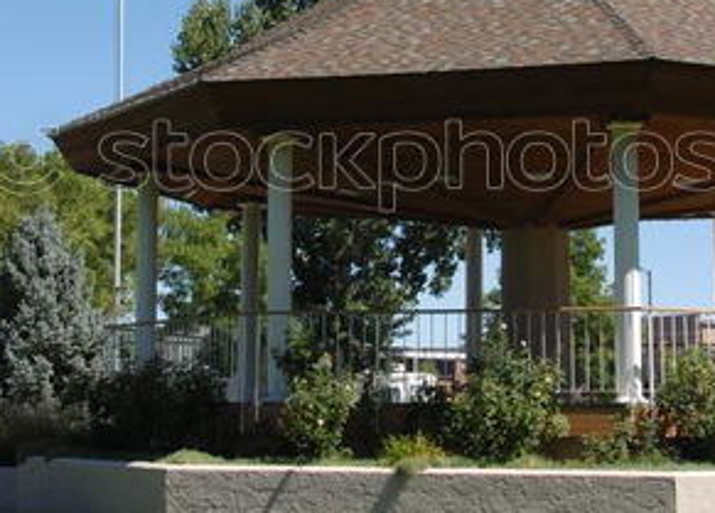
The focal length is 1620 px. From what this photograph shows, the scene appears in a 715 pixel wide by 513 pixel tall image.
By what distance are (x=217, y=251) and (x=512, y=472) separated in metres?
42.9

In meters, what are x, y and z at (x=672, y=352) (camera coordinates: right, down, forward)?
(3.30, 1.00, 17.02)

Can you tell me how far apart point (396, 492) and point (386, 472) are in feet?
0.68

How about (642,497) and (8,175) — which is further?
(8,175)

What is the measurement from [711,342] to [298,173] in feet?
28.0

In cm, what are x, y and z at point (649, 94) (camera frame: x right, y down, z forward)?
(300, -166, 1651)

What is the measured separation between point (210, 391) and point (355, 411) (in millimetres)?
2167

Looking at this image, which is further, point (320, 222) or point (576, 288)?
point (576, 288)

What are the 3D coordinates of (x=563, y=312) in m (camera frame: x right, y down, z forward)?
(2.15, 0.58, 16.87)

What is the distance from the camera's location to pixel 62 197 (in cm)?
7165

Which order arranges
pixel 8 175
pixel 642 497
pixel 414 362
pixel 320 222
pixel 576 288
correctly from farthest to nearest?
pixel 8 175, pixel 576 288, pixel 320 222, pixel 414 362, pixel 642 497

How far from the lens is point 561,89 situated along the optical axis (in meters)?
16.7

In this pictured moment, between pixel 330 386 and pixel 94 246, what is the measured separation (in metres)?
54.1

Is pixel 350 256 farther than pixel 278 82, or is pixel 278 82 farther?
pixel 350 256

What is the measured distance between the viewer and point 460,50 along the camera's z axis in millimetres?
17525

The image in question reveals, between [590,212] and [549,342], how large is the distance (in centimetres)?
581

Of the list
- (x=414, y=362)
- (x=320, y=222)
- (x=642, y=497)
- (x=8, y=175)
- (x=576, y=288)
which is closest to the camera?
(x=642, y=497)

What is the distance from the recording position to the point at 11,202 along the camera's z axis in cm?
7148

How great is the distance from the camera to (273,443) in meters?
17.3

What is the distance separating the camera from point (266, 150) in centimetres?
1940

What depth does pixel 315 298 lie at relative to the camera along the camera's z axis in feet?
126

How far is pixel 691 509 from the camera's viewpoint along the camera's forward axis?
48.7 ft

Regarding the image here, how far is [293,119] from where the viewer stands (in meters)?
17.6
